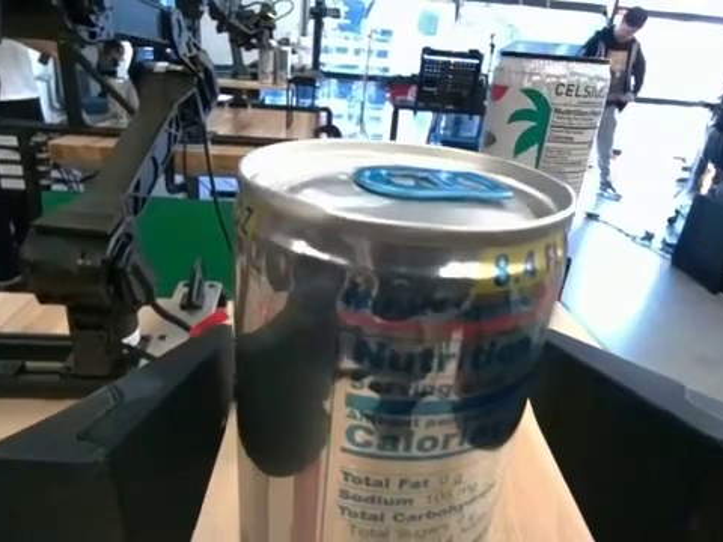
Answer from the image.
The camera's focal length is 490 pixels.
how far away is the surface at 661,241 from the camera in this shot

335 cm

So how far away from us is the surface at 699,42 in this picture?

362 cm

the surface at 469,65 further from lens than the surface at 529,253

Yes

